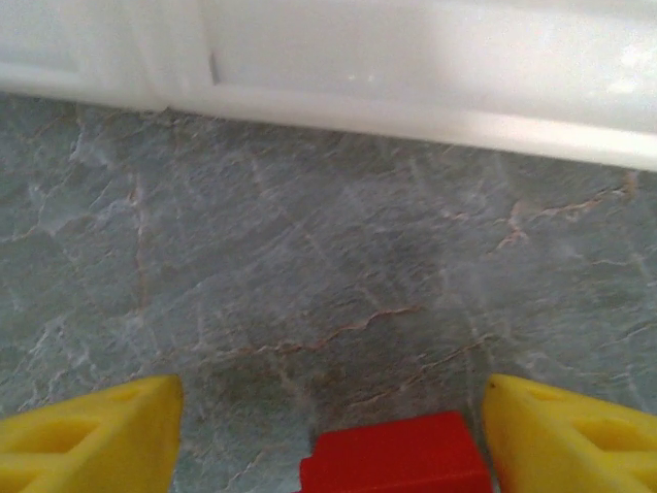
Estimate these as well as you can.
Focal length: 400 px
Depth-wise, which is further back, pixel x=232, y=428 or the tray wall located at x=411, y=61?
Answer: Pixel x=232, y=428
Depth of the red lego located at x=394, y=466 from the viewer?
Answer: Approx. 8.9 cm
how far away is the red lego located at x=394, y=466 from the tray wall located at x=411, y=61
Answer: Approx. 8.4 cm
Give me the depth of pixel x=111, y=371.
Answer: Approx. 12.0 cm
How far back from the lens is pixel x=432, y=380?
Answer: Approx. 10.8 cm
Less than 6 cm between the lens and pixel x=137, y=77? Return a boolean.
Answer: False
